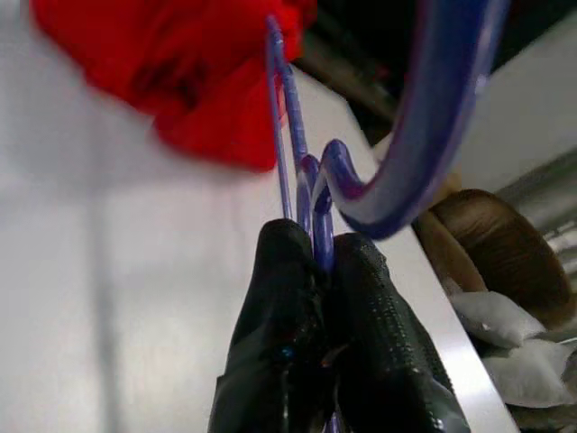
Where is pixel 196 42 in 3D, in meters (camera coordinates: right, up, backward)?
(-0.066, 0.121, -0.255)

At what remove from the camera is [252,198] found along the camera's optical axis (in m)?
0.336

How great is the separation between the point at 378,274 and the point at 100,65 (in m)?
0.290

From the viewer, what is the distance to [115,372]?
0.591ft

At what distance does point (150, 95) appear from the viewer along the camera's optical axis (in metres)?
0.291

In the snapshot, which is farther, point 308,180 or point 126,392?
point 126,392

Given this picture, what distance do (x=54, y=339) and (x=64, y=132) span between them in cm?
13.5

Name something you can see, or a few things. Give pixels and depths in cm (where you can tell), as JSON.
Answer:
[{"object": "blue-purple hanger", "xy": [301, 170]}, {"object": "hook", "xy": [432, 118], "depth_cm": 6.3}]

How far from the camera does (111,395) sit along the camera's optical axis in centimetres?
17.3

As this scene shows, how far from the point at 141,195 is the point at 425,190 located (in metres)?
0.226

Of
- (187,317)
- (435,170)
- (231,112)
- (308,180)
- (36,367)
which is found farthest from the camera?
(231,112)

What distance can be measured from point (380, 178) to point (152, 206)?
0.218 metres

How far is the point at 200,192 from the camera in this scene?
292mm

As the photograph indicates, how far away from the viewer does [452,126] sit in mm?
62

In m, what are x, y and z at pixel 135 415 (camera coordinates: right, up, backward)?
(-0.075, -0.097, -0.176)

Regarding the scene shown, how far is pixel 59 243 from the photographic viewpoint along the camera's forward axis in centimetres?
19.6

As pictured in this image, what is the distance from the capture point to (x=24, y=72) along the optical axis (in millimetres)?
239

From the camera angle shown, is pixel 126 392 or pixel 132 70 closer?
pixel 126 392
